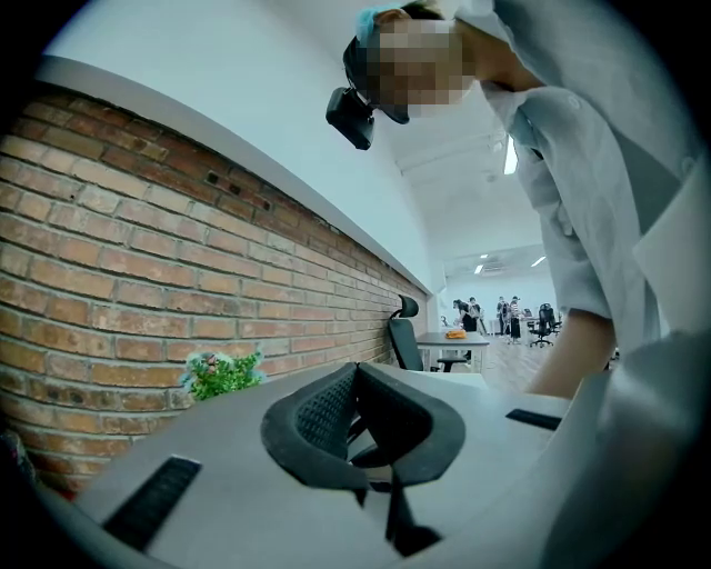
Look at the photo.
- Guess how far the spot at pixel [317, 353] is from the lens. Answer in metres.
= 0.657
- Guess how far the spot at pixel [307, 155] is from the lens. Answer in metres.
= 0.509
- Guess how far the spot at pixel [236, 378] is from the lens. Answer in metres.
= 0.289
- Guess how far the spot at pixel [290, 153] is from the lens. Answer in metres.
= 0.444
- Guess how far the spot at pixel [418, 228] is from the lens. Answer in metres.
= 2.257
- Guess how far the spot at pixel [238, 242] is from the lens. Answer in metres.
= 0.436
